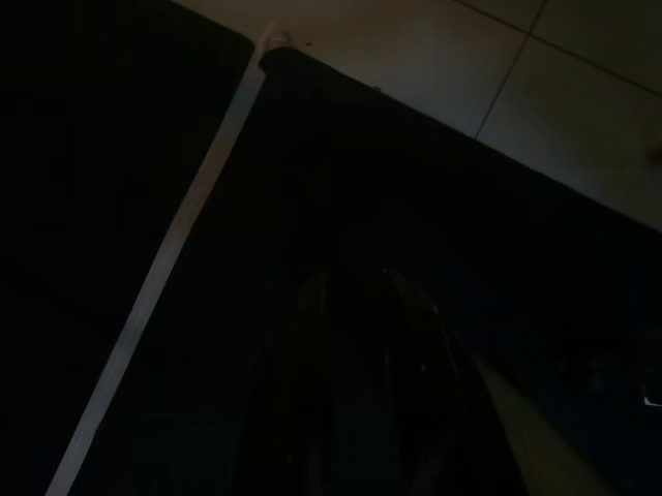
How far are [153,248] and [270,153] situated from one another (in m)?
0.242

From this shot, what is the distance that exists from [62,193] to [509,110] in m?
0.726

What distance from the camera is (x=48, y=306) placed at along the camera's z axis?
0.668 m

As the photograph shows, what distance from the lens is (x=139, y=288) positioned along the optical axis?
2.176 ft

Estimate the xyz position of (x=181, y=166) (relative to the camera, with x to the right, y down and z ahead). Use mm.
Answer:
(-239, -134, 656)

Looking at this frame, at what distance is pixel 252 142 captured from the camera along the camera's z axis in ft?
2.131

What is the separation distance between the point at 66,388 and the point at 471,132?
0.767 metres

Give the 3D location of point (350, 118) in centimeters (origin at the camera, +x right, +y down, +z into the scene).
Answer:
(2.9, -20.6, 64.2)

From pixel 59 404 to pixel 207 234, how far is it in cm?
37.2

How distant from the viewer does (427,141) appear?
0.639 metres

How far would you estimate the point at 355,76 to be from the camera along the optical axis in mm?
640

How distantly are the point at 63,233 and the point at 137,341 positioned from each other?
0.703ft

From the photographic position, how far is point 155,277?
662 mm

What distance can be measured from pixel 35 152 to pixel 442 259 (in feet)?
2.221

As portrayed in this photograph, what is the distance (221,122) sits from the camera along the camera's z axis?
65.1cm

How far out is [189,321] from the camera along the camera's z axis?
26.02 inches

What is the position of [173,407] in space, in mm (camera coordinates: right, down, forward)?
(-255, 254, 663)

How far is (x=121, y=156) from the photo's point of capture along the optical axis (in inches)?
25.98
